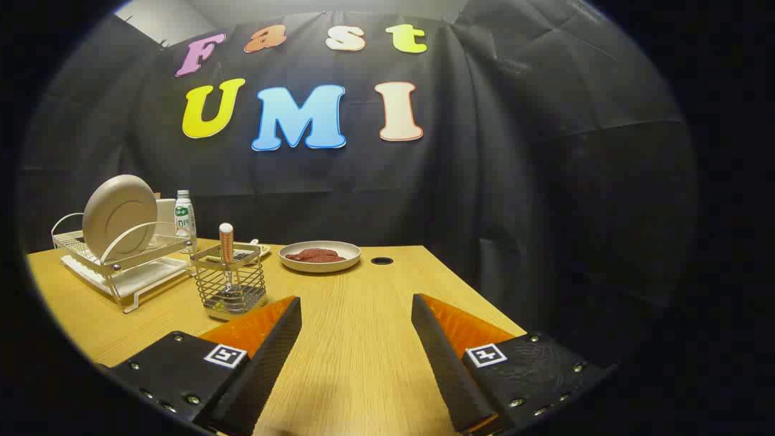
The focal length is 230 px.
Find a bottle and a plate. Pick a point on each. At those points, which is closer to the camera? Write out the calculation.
Bottle: at (186, 224), depth ~ 50.6 cm
Plate: at (347, 251), depth ~ 59.9 cm
Depths: 50.6 < 59.9
Answer: bottle
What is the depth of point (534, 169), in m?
0.581
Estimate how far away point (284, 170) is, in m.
0.796
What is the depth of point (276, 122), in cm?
78.4
